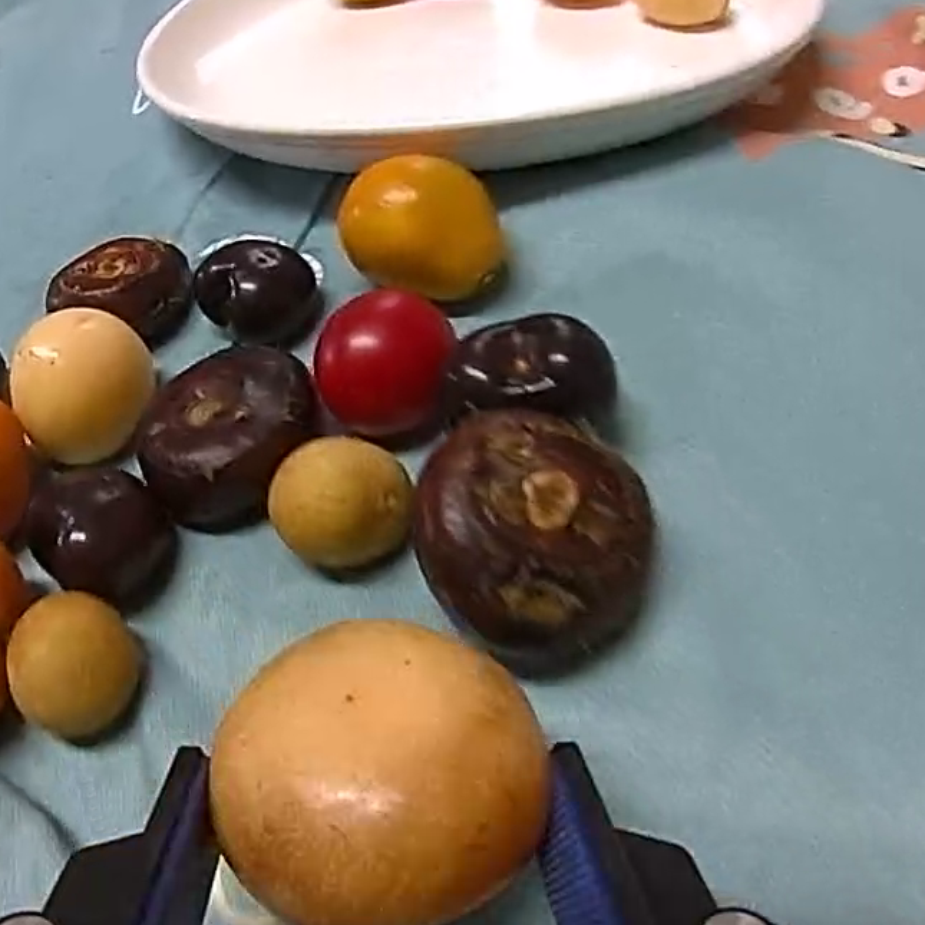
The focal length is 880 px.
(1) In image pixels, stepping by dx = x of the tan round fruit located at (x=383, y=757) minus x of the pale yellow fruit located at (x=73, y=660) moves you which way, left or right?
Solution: right
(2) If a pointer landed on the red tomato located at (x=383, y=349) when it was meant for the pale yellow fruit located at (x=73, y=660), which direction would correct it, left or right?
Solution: left
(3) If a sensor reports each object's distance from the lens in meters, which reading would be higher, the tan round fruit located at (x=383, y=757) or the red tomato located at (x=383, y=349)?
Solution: the red tomato
